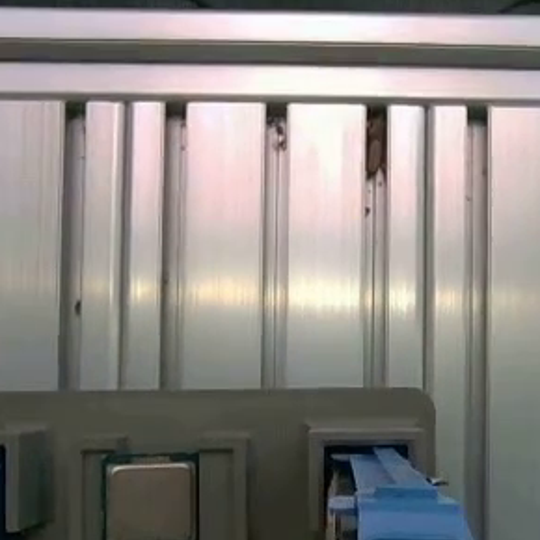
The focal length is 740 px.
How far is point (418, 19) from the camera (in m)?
0.293
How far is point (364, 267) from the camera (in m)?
0.292
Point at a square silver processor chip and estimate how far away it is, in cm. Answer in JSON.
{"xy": [151, 494], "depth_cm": 27.0}
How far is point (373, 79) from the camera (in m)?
0.293
